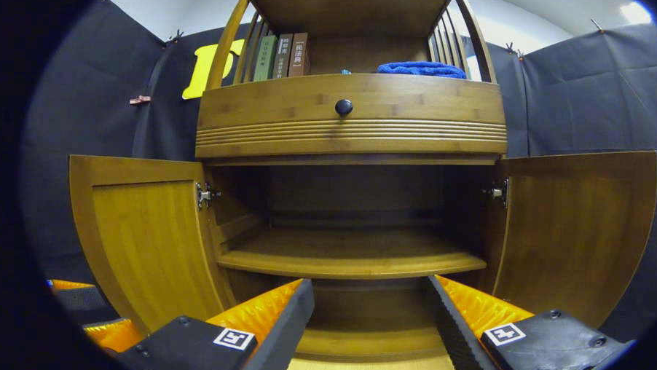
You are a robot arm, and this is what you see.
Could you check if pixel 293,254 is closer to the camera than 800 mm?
yes
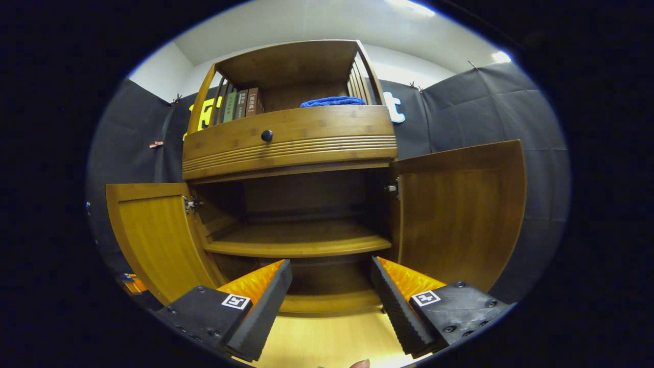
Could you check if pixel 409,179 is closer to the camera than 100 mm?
no
